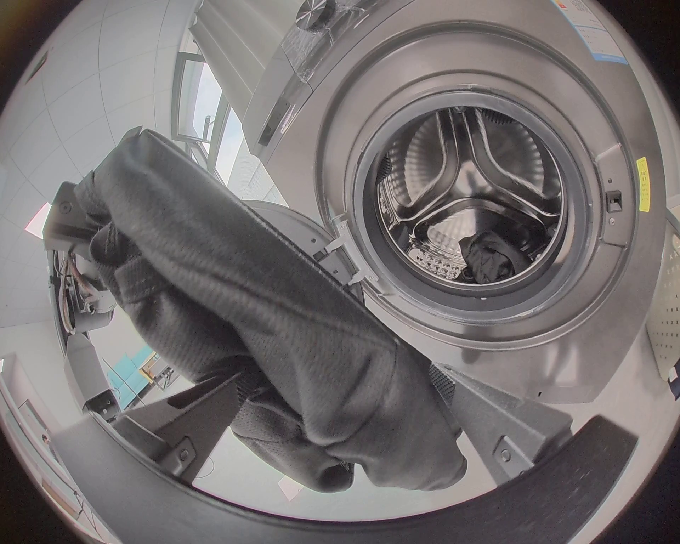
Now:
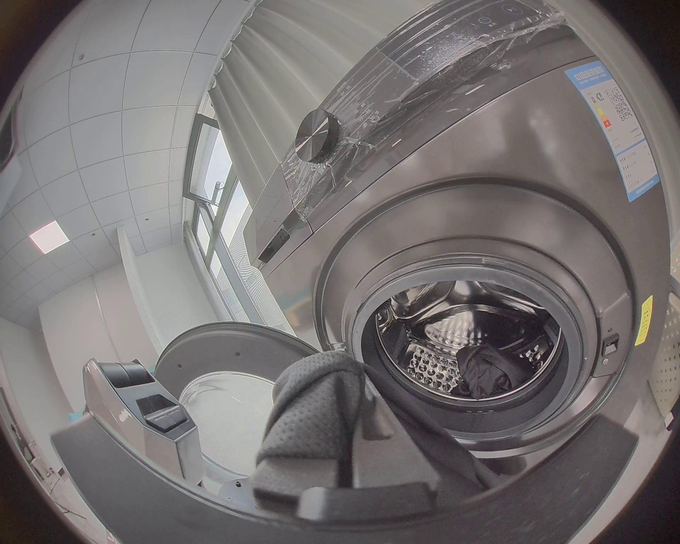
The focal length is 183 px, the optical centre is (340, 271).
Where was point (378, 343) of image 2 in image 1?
[380, 222]
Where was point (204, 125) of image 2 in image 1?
[187, 62]
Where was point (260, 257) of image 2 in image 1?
[260, 141]
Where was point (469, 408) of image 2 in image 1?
[472, 292]
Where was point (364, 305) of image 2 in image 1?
[364, 153]
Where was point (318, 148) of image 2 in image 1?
[316, 18]
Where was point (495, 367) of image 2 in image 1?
[498, 253]
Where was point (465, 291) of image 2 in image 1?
[466, 189]
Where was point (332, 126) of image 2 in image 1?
[328, 2]
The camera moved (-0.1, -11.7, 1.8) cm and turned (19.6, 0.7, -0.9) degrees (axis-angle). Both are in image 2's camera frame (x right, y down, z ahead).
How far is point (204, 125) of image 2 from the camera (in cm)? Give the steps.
Match in image 1: (187, 62)
Lens distortion: too large to triangulate
Depth ~ 139.9 cm
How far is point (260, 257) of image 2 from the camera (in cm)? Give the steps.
Match in image 1: (260, 141)
Lens distortion: too large to triangulate
Depth ~ 34.0 cm
